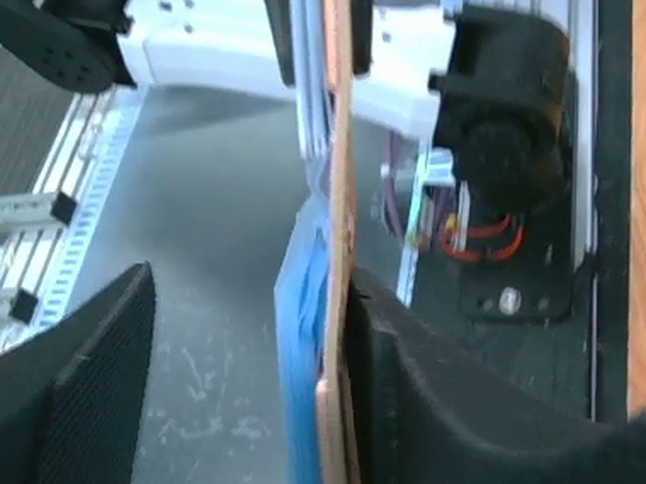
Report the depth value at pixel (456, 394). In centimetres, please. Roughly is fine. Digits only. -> 8
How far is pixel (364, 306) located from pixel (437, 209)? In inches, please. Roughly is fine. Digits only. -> 17
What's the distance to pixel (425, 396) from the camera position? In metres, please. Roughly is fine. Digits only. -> 0.08
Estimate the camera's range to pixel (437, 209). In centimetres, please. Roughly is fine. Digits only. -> 54
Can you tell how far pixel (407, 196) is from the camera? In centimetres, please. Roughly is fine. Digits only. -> 56
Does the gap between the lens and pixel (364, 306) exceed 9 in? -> no
